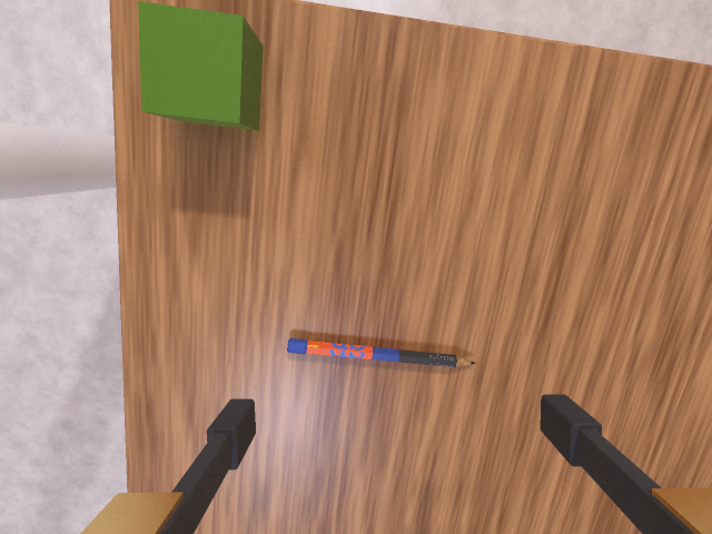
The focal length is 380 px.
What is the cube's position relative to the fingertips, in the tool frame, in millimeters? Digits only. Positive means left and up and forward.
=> [+82, +134, +40]
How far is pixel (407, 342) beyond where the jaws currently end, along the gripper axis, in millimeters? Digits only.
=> 112
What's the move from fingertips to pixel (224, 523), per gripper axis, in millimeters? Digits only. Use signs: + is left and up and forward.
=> [+113, -150, +127]
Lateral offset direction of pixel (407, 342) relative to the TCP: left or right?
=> right
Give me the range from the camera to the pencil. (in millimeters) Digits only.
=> 238
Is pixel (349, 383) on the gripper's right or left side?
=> left
